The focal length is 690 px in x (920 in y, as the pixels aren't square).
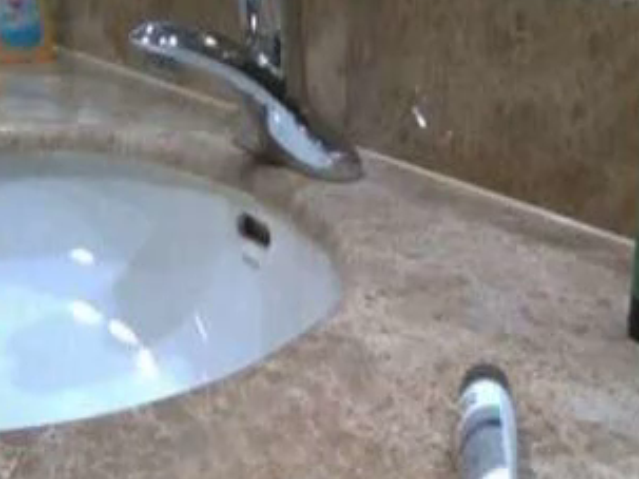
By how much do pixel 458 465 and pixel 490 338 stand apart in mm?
94

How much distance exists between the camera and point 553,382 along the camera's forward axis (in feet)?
0.964

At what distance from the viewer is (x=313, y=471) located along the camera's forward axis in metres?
0.250

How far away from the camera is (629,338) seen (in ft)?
1.076

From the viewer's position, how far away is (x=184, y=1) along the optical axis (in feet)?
2.762

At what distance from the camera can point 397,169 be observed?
23.36 inches

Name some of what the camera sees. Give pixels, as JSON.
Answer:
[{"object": "small white mini tube", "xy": [486, 477]}]

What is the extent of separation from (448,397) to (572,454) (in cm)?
5.8

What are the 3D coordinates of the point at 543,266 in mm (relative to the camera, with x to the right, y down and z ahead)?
(136, 12, 405)

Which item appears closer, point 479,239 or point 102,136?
point 479,239

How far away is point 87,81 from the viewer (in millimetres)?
900

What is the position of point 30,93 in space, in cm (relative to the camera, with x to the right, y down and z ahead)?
(-30.4, -11.5, 82.6)

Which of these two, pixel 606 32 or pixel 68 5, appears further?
pixel 68 5

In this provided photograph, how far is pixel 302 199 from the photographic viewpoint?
0.532m

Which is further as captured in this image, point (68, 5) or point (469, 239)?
point (68, 5)

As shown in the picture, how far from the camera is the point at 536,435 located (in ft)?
0.857

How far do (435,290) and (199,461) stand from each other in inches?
6.59

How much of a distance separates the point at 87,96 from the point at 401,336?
586 millimetres
